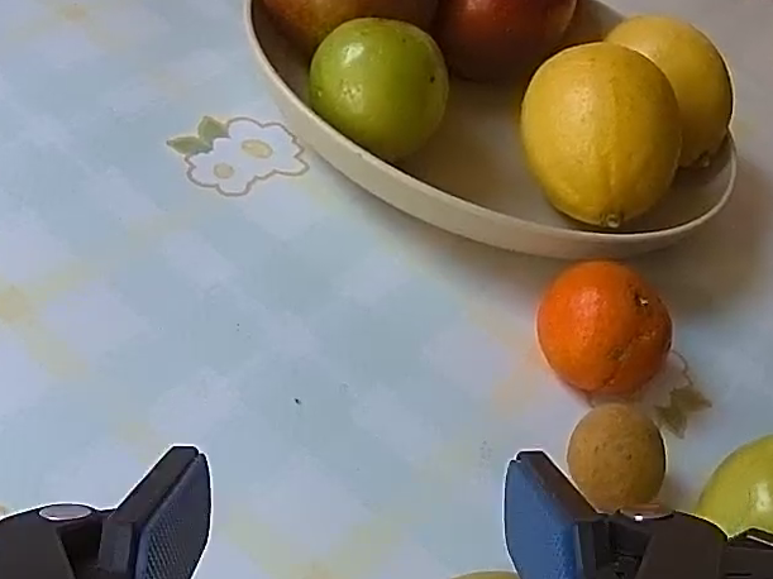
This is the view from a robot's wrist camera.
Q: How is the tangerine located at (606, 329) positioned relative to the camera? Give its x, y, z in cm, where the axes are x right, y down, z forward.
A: (7.0, 2.3, 25.4)
